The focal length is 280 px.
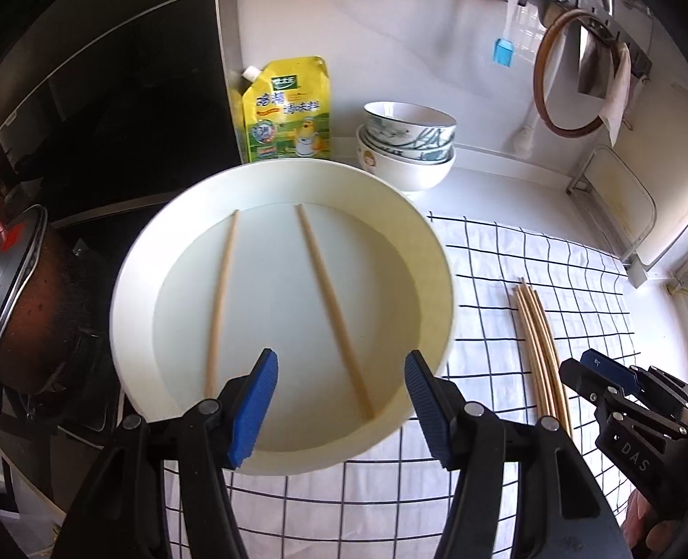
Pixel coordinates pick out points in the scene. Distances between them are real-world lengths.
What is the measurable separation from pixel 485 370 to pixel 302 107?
1.314 ft

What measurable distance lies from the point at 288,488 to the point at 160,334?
0.180 meters

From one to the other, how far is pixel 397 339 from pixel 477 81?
401 millimetres

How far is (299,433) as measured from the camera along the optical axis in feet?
0.599

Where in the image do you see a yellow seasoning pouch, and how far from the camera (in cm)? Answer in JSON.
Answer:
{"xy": [288, 111], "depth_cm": 33.4}

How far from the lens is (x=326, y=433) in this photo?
0.184 meters

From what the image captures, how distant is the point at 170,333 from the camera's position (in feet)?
0.712

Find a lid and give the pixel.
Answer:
(0, 276)

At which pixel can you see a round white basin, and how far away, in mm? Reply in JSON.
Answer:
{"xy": [132, 272], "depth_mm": 198}

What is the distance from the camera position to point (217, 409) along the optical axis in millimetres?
71

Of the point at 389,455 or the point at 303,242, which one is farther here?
the point at 303,242

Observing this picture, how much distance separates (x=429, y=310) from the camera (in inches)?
9.05

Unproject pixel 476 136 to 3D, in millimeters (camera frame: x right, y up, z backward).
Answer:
(231, 250, -392)

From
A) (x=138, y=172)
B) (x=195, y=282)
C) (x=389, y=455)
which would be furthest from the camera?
(x=138, y=172)

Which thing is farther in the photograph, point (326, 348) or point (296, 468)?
point (326, 348)

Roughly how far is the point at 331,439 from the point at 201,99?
14.97 inches

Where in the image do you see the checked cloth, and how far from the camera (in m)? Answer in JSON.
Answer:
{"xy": [543, 272], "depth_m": 0.312}

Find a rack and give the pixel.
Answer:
(619, 209)

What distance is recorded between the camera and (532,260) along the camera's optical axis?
317mm

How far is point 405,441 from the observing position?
202 millimetres

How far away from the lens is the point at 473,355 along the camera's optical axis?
0.247 m

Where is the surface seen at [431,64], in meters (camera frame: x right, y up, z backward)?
(0.127, 0.312, -0.291)
